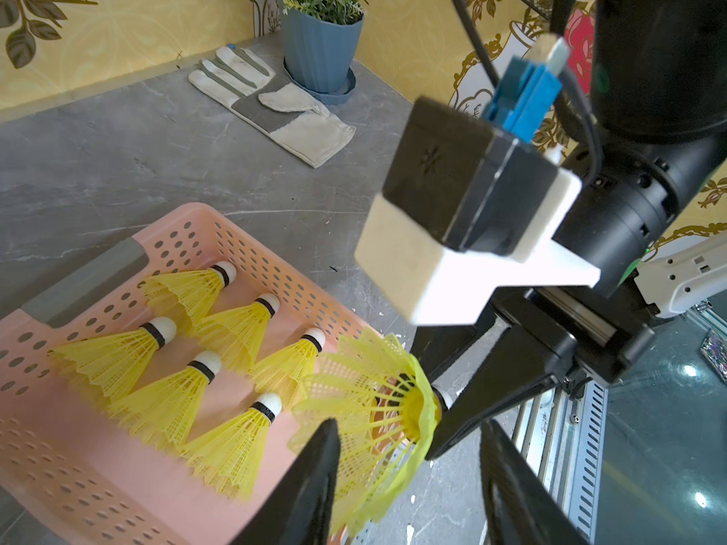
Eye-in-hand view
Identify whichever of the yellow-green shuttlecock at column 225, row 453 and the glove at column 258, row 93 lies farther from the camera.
the glove
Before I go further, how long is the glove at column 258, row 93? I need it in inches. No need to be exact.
10 in
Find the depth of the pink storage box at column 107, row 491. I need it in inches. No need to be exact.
9 in
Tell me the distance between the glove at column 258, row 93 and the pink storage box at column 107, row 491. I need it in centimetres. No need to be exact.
51 cm
